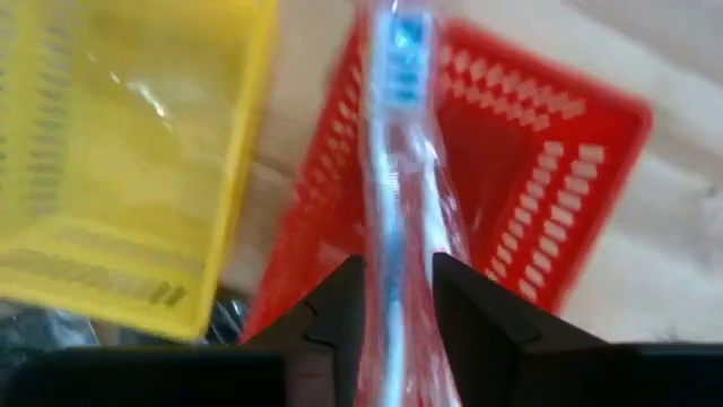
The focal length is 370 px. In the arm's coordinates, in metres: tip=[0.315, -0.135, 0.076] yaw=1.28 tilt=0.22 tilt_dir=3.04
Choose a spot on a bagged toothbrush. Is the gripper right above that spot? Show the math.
Bagged toothbrush: at (398, 170)
Spot straight below the gripper: (395, 216)
Error right in the image ≈ -0.002 m
Error up in the image ≈ 0.028 m
Image right, in the arm's axes = (cos(yaw), sin(yaw)) = (cos(1.28), sin(1.28)) = (0.287, 0.958)
Image up, in the arm's axes = (-sin(yaw), cos(yaw)) = (-0.958, 0.287)
Move = error right × image right + error up × image up = -0.002 × (0.287, 0.958) + 0.028 × (-0.958, 0.287) = (-0.027, 0.006) m
Target = tip + move = (0.315, -0.135) + (-0.027, 0.006) = (0.288, -0.129) m
Length of the move = √((-0.027)² + 0.006²) = 0.028 m
Lined up (within 0.02 m)? 0.028 ≥ 0.02, so no
